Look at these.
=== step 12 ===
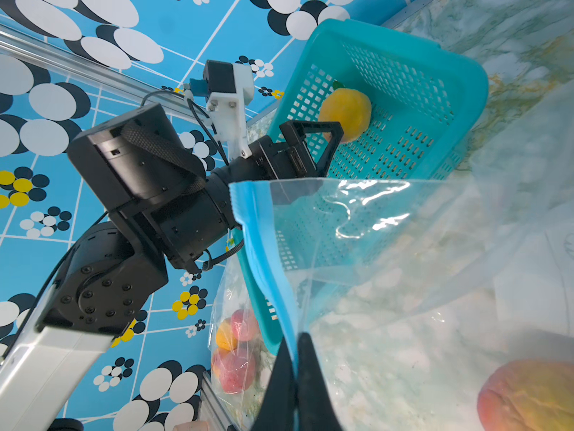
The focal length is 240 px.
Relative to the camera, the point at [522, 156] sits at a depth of 22.2 centimetres.
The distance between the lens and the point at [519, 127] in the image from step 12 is 22.7 centimetres.
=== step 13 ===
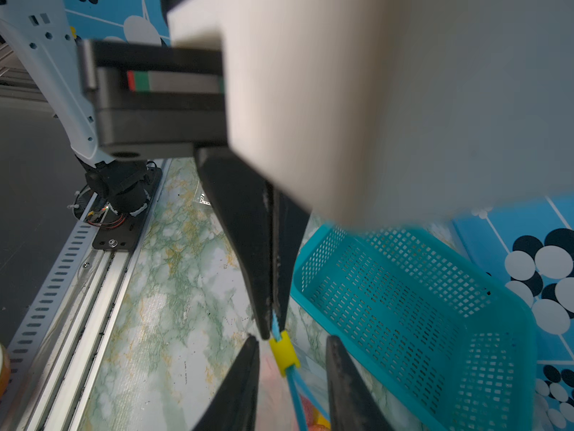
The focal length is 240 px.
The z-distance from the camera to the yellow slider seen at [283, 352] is 10.8 centimetres.
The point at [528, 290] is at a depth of 45.8 centimetres.
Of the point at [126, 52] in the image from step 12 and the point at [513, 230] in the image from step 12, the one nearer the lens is the point at [513, 230] in the image from step 12.
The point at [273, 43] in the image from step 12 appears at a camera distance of 45.4 centimetres.
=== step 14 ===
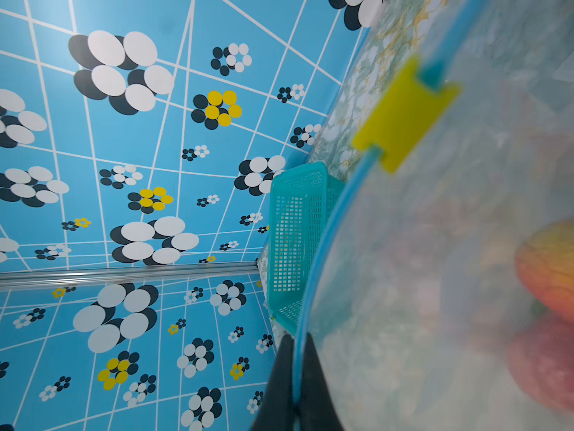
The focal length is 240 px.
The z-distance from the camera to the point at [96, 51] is 42.9 centimetres.
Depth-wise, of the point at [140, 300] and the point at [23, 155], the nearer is the point at [23, 155].
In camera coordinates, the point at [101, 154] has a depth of 55.5 centimetres.
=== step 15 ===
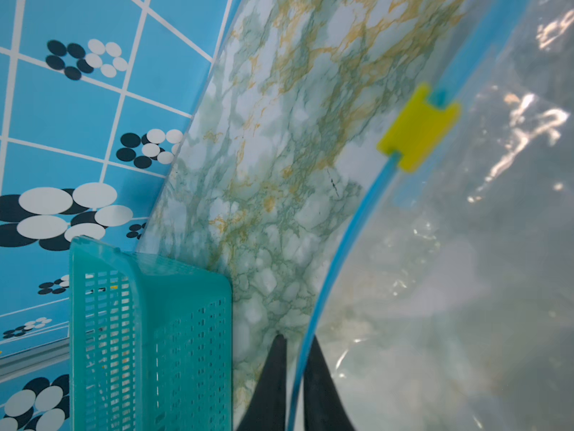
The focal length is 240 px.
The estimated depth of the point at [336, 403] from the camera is 6.6 centimetres.
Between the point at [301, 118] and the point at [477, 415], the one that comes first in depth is the point at [477, 415].
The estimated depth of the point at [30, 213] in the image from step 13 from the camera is 45.1 centimetres.
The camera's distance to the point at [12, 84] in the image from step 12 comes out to 49.2 centimetres.
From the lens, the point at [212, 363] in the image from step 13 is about 38.0 centimetres away.
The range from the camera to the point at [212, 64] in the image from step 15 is 29.7 centimetres.
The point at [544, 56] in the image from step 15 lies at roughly 11.6 centimetres from the camera.
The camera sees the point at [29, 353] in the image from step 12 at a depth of 18.7 centimetres.
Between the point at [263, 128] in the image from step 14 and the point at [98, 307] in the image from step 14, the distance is 73.7 centimetres.
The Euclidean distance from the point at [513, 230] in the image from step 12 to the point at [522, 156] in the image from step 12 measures 6.5 centimetres.
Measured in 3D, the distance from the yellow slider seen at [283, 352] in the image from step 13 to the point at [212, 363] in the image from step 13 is 33.5 centimetres.
